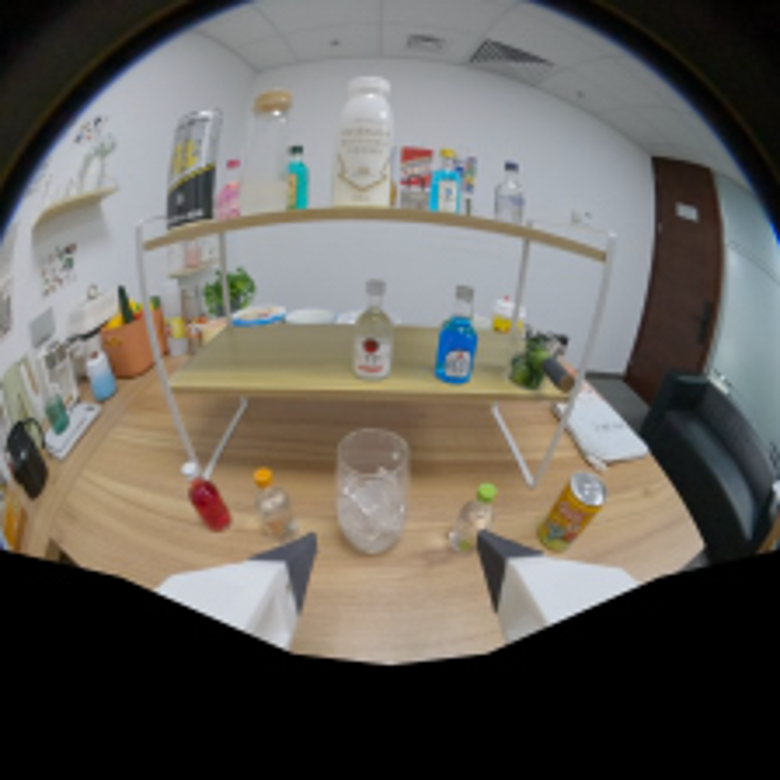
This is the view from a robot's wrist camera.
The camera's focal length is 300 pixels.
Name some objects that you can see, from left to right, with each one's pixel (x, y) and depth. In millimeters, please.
red liquid bottle: [203, 496], 271 mm
green potted plant: [238, 283], 1296 mm
two-tier wooden shelf: [273, 360], 344 mm
blue liquor bottle: [297, 172], 282 mm
clear glass with ice: [370, 461], 302 mm
clear liquor bottle: [374, 332], 284 mm
blue liquor bottle: [447, 186], 294 mm
blue liquor bottle: [457, 339], 290 mm
green-capped clear bottle: [475, 513], 275 mm
white bottle: [510, 200], 299 mm
yellow beverage can: [579, 499], 258 mm

